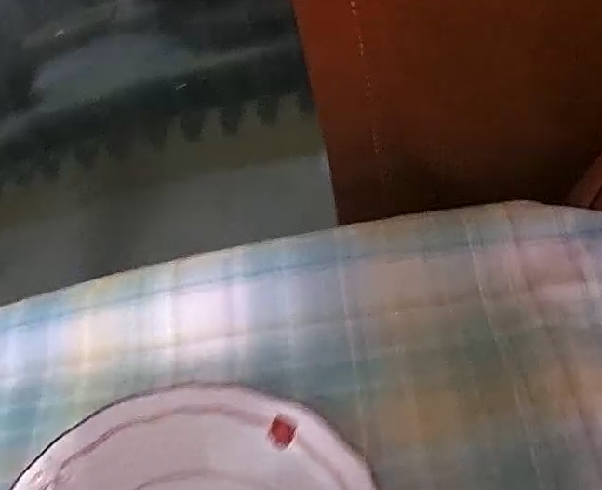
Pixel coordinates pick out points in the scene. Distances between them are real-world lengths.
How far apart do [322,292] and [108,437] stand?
13.6cm

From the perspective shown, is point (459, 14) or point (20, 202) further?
point (20, 202)

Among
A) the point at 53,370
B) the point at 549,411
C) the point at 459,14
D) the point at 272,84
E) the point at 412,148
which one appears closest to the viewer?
the point at 549,411

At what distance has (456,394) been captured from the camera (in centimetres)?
25.4

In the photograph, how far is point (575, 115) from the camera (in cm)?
29.2

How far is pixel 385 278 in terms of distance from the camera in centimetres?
31.0

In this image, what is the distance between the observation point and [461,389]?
255mm

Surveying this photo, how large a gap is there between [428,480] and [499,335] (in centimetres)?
8.8

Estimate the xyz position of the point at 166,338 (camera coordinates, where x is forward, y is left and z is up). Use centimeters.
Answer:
(31.0, 7.5, -5.0)

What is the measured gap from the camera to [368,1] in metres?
0.287

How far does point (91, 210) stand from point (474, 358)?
1.333 feet

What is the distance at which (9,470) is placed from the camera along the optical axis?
260 mm

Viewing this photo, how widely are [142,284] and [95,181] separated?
0.749ft

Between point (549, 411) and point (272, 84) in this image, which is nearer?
point (549, 411)

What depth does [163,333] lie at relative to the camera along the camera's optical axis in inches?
12.27

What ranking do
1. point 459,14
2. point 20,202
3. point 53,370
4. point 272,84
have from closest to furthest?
point 459,14, point 53,370, point 272,84, point 20,202

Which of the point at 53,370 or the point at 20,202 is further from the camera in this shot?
the point at 20,202

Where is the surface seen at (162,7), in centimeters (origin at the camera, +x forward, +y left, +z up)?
(42.8, 10.6, 19.7)

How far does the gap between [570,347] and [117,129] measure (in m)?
0.404

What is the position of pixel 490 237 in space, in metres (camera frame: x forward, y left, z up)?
(0.316, -0.107, 0.008)

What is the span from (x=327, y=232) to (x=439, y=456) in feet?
0.488

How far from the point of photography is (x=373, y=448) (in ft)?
0.783

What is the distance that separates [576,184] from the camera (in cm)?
32.0
